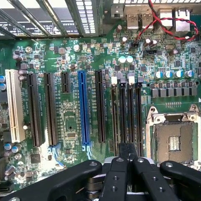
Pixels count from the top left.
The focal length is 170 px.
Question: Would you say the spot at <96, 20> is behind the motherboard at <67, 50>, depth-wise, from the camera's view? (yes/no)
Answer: no

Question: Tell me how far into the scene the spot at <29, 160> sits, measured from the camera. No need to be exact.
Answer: 22 centimeters

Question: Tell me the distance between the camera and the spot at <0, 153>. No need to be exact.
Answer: 21 centimeters

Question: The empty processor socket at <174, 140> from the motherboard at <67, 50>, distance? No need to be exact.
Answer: 18 centimeters

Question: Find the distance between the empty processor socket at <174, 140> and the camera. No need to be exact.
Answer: 21 centimeters

